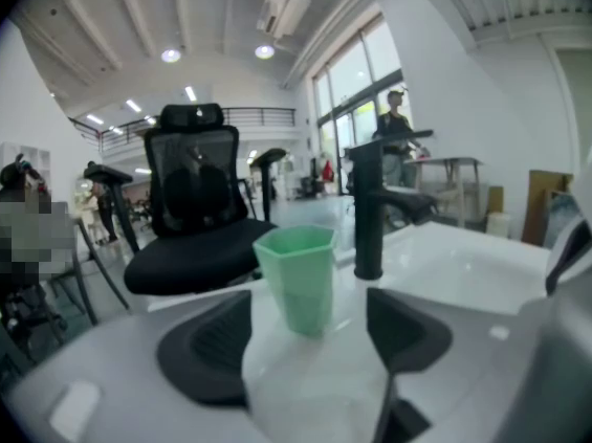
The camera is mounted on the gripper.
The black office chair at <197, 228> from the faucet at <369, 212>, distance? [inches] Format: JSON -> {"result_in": 30.3}
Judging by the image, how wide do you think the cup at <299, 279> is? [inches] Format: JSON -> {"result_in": 2.1}
